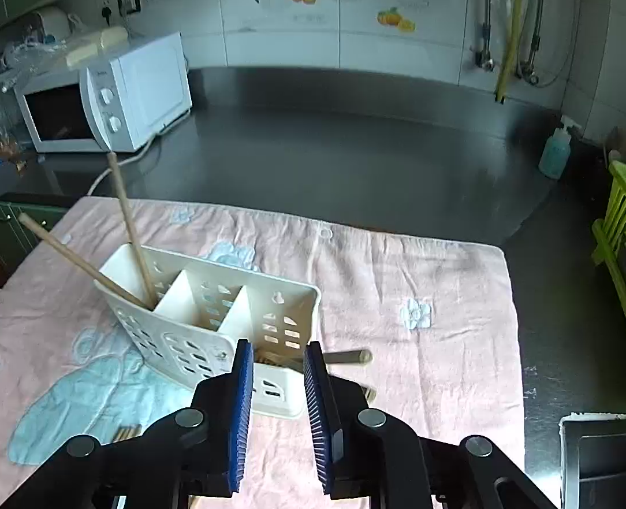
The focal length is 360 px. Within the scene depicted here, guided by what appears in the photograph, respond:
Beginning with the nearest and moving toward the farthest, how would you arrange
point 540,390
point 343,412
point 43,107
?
point 343,412, point 540,390, point 43,107

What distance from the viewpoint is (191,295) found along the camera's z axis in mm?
322

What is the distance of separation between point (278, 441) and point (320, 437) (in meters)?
0.275

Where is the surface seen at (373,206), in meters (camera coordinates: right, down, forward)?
(0.106, -0.082, 0.607)

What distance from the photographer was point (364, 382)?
36.3 centimetres

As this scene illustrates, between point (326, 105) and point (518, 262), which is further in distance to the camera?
point (326, 105)

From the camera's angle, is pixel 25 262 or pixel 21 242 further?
pixel 21 242

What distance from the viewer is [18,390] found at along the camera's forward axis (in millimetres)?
314

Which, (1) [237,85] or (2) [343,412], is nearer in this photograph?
(2) [343,412]

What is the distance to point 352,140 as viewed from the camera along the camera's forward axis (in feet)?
2.614

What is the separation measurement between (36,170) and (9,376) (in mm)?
716

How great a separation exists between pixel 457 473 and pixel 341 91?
0.979 meters

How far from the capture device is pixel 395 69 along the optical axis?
0.851m

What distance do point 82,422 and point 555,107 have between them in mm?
1218

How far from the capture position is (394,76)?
84.8cm

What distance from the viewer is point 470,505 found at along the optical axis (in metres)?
0.054

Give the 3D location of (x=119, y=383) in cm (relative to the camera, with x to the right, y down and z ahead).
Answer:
(-22.0, 14.9, 34.6)

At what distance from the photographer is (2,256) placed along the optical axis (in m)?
0.961

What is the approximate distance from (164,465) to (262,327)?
10.17 inches

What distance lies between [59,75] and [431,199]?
0.901m

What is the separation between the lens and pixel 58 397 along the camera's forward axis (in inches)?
12.61

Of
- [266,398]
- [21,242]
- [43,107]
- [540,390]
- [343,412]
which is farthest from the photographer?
[21,242]

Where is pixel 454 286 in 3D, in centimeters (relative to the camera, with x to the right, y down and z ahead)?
(19.5, 4.2, 46.1)
